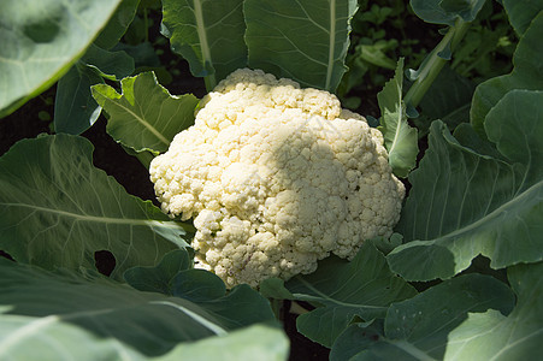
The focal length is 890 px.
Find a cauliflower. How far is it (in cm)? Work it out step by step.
Location: (277, 179)
Opposite edges: (152, 167), (402, 191)
Size in pixels = sqrt((402 - 152)^2 + (191 - 167)^2) = 251 px
True size: about 18.3 cm
Distance from the camera = focal length * true size / size in pixels = 890 * 18.3 / 251 = 64.9 cm
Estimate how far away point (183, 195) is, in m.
0.65
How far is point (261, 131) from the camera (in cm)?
65.1
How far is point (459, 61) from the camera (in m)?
0.84
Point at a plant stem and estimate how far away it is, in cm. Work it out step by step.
Location: (435, 63)
Opposite edges: (407, 104), (462, 21)
Size in pixels = sqrt((462 - 407)^2 + (104 - 21)^2) = 100 px
True size: about 7.7 cm
Distance from the camera = focal length * true size / size in pixels = 890 * 7.7 / 100 = 68.5 cm
